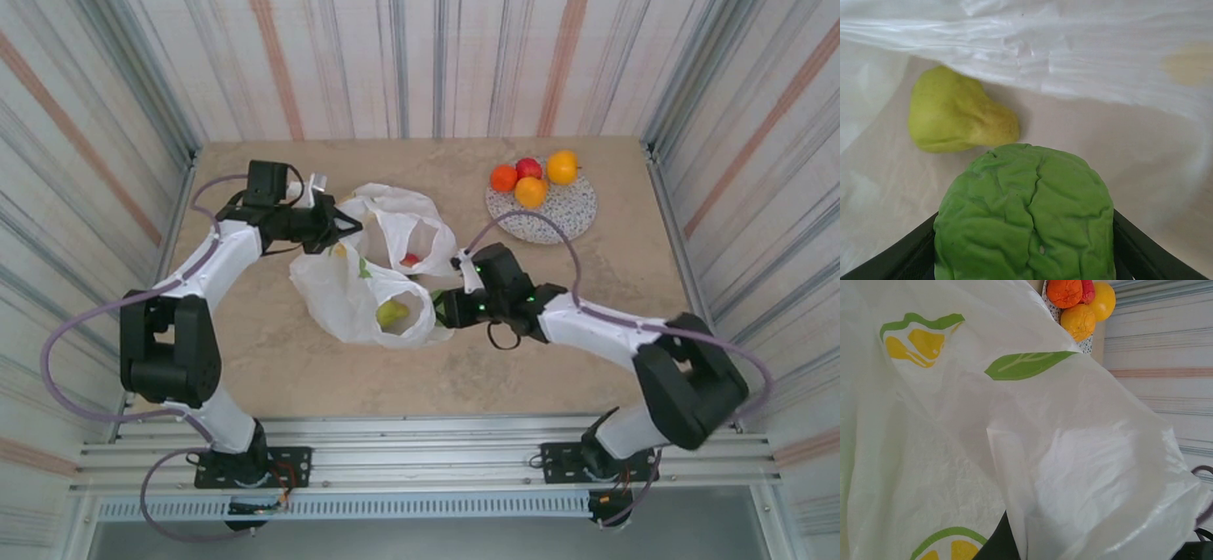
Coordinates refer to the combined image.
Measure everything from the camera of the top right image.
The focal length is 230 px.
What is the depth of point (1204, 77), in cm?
13.8
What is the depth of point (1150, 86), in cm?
15.1
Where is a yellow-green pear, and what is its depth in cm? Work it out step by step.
Pixel: (956, 119)
Edges: (956, 72), (967, 148)
Size in pixels = sqrt((967 - 956)^2 + (148 - 72)^2) = 77 px
Physical size ≈ 5.7 cm
Distance = focal length * physical size / size in pixels = 230 * 5.7 / 77 = 17.0 cm
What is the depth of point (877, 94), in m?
0.31
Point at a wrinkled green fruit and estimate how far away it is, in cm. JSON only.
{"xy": [1026, 216], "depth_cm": 6.8}
